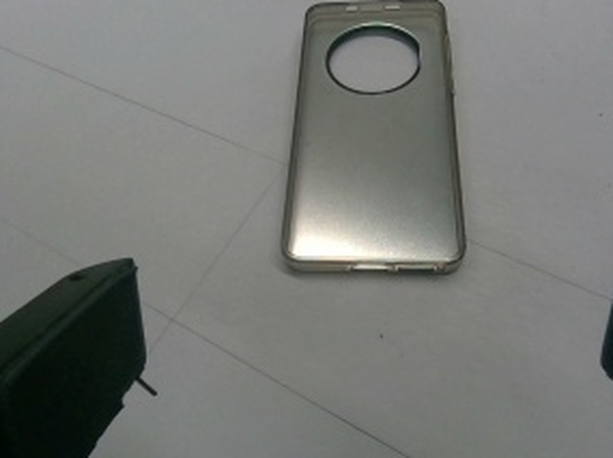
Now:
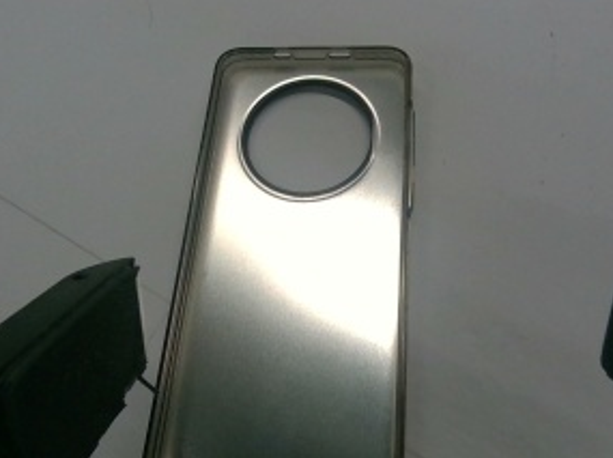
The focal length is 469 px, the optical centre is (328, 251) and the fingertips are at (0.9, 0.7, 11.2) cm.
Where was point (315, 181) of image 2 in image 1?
[381, 86]
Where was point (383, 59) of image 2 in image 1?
[424, 9]
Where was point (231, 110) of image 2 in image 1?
[317, 46]
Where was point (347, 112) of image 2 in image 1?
[399, 47]
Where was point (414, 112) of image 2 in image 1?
[448, 38]
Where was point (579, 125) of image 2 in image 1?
[566, 47]
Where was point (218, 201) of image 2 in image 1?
[312, 99]
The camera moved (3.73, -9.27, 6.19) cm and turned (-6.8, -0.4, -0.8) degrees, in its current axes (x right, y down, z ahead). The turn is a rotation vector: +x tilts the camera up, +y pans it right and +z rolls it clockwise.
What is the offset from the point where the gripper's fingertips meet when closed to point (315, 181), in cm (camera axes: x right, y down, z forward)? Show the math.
In image 1: (381, 86)
Lens distortion: small
With the camera's turn undone = (381, 86) rotated by (6.8, 0.4, 0.8) degrees = (390, 21)
Disparity in y = 21 - 181 = -160 px
Pixels from centre = 21 - 251 = -230 px
Depth = (focal length × move down - pixels from centre × move ahead) / disparity = (469 × (-9.27) - (-230) × 6.19) / (-160) = (-4347.63 - (-1423.7)) / (-160) = -2923.93 / (-160) = 18.3 cm
Right of the camera = (x - centre x) × depth / focal length = (315 - 328) × 18.3 / 469 = -0.5 cm
Down from the camera = (y - centre y) × depth / focal length = (181 - 251) × 18.3 / 469 = -2.7 cm
Offset = (right, down, depth) - fingertips = (-0.5, -2.7, 18.3) - (0.9, 0.7, 11.2) = (-1.4, -3.4, 7.1) cm
Would the fingertips close on that exact spot? no
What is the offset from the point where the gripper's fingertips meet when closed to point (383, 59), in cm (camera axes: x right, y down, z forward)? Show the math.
In image 1: (424, 9)
Lens distortion: small
With the camera's turn undone = (424, 9) rotated by (6.8, 0.4, 0.8) degrees = (439, -65)
Disparity in y = -65 - 59 = -124 px
Pixels from centre = -65 - 251 = -316 px
Depth = (focal length × move down - pixels from centre × move ahead) / disparity = (469 × (-9.27) - (-316) × 6.19) / (-124) = (-4347.63 - (-1956.04)) / (-124) = -2391.59 / (-124) = 19.3 cm
Right of the camera = (x - centre x) × depth / focal length = (383 - 328) × 19.3 / 469 = 2.3 cm
Down from the camera = (y - centre y) × depth / focal length = (59 - 251) × 19.3 / 469 = -7.9 cm
Offset = (right, down, depth) - fingertips = (2.3, -7.9, 19.3) - (0.9, 0.7, 11.2) = (1.4, -8.6, 8.1) cm
Would the fingertips close on that exact spot? no
